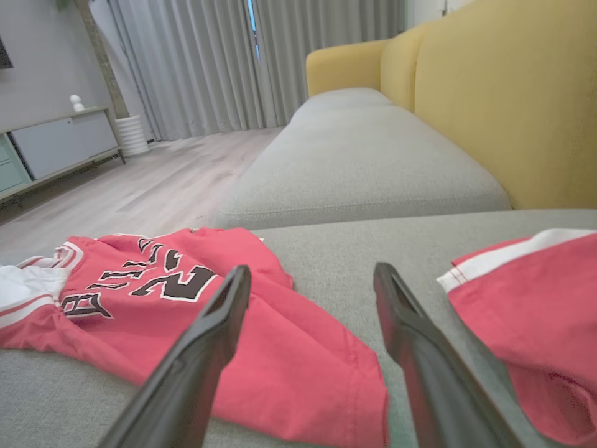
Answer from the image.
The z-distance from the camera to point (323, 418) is 0.15 metres.
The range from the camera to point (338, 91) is 2.38 metres.
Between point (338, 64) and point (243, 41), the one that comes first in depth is point (338, 64).
